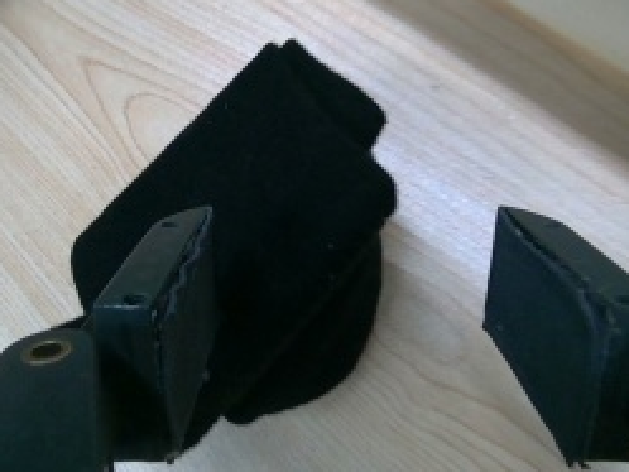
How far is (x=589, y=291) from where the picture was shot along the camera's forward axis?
0.241ft

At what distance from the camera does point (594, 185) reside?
14.8cm

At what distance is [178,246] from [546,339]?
58 millimetres

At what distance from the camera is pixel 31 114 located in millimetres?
209

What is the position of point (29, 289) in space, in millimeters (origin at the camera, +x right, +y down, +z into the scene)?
(-99, 18, 189)

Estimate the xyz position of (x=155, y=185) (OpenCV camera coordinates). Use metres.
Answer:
(-0.041, -0.013, 0.142)

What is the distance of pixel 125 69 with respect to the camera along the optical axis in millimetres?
201

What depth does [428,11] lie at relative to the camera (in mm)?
173

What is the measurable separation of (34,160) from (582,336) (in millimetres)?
195

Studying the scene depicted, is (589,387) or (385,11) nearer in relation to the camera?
(589,387)

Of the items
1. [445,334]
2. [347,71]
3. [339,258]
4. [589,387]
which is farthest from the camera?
[347,71]

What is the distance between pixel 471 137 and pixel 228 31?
94 millimetres

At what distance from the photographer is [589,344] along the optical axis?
73 mm

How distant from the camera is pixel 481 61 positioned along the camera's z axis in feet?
0.541

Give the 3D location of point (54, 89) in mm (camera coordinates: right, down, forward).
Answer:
(-101, -57, 209)

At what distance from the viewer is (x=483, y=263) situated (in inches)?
5.96

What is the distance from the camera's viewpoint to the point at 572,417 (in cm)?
7.8

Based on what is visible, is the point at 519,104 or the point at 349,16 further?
the point at 349,16

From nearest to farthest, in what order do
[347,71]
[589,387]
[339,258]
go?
[589,387], [339,258], [347,71]

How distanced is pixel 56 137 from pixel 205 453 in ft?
0.414

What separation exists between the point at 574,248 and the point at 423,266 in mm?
72
